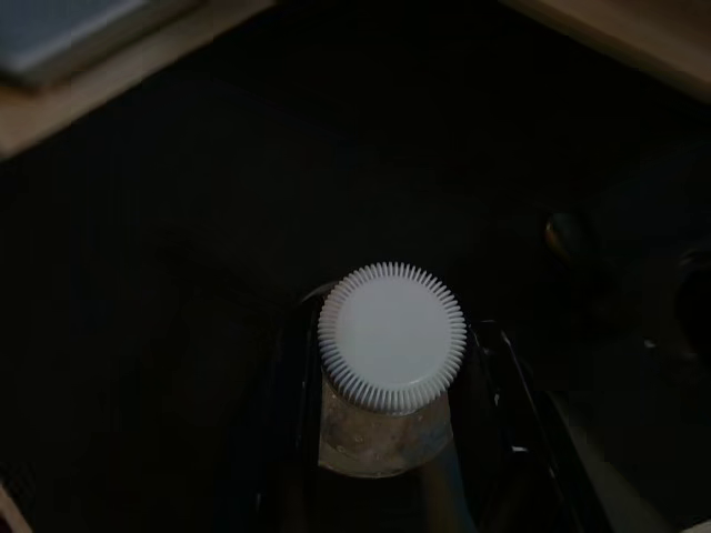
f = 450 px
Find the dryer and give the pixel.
not in frame
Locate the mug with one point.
mug not visible
Where in the image can you see the white-capped bottle?
(390, 366)
